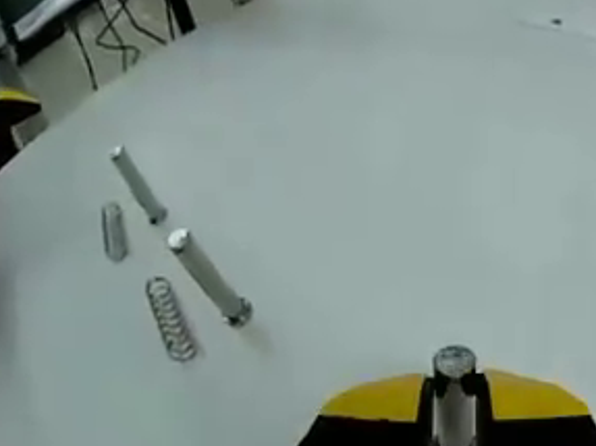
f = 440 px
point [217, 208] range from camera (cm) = 29.0
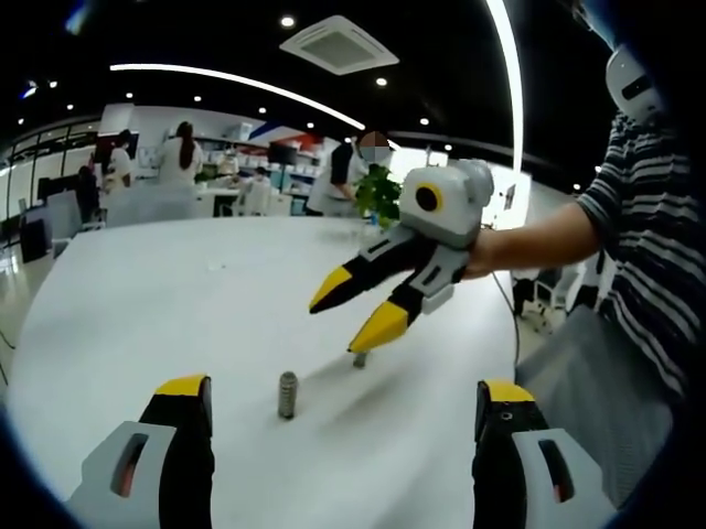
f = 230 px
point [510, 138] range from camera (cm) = 304.1
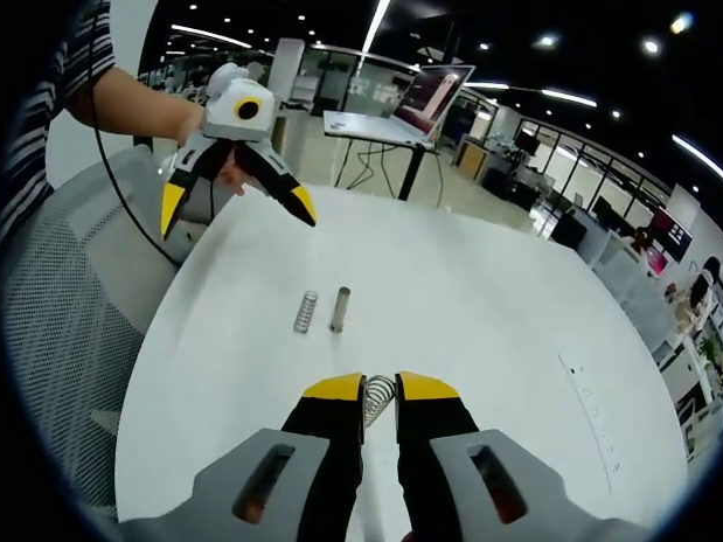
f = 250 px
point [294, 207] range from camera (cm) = 25.6
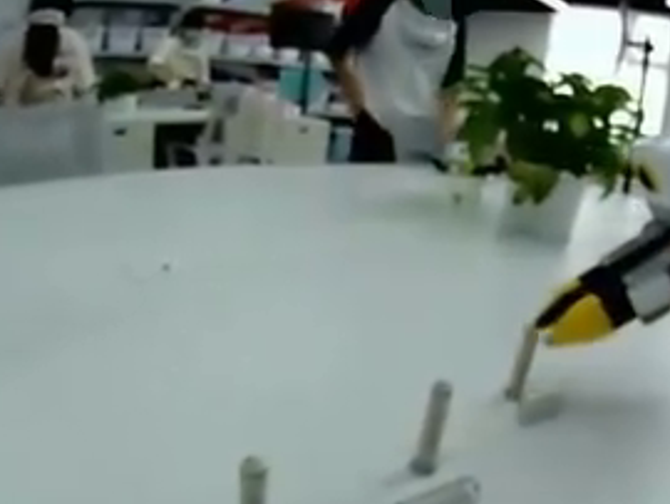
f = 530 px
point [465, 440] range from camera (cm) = 31.8
